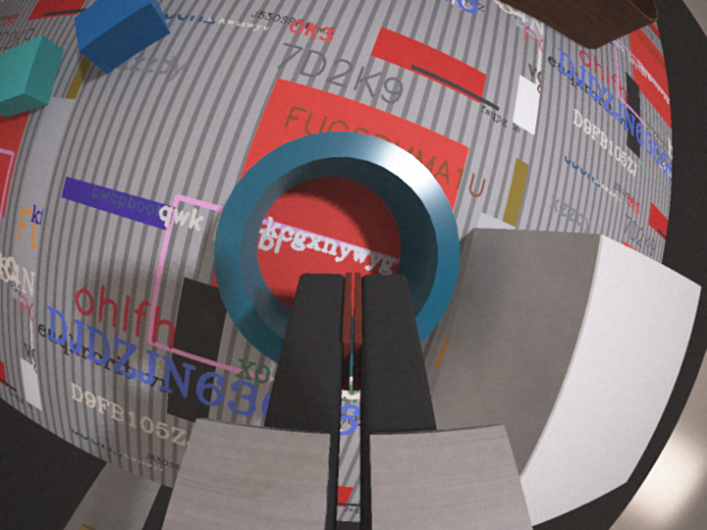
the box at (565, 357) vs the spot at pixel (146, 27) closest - the box at (565, 357)
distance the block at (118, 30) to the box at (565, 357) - 25.6 centimeters
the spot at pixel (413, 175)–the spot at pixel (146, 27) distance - 16.9 centimeters
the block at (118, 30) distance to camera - 10.1 centimeters
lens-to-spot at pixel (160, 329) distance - 15.2 centimeters
